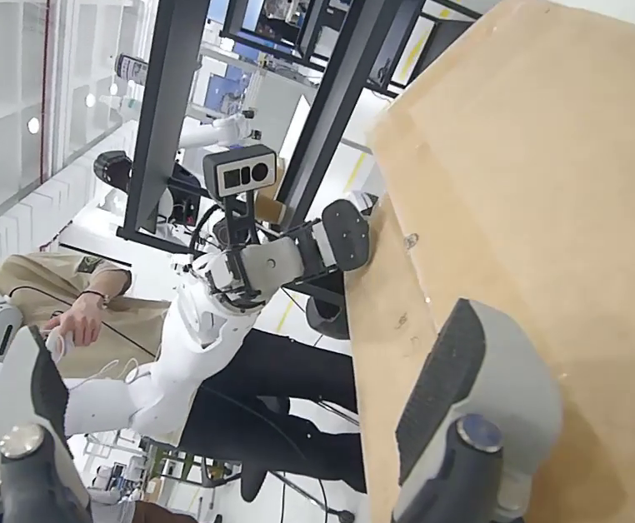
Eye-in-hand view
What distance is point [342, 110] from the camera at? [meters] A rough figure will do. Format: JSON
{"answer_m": 0.73}
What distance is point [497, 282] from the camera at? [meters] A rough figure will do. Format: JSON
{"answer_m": 0.18}
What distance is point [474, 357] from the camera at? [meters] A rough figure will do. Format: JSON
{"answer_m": 0.09}
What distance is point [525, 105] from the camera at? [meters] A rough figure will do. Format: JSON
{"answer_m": 0.21}
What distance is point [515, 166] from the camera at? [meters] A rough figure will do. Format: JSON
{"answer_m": 0.20}
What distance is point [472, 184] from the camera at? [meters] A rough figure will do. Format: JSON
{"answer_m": 0.22}
